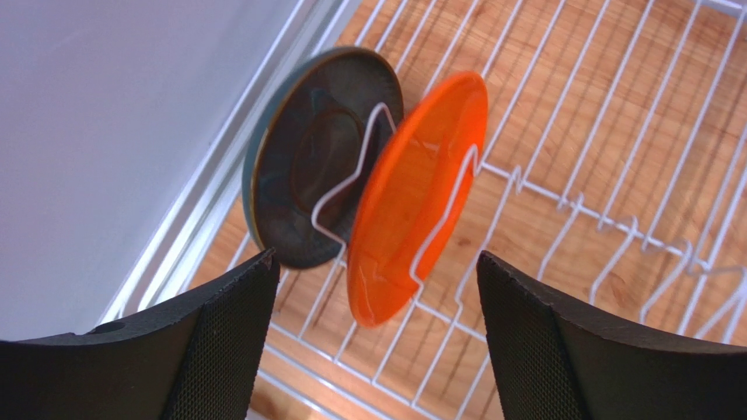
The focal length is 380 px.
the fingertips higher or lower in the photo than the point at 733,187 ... lower
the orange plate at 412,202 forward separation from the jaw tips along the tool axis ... 6 cm
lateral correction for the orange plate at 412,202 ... right by 2 cm
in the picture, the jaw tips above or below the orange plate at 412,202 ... below
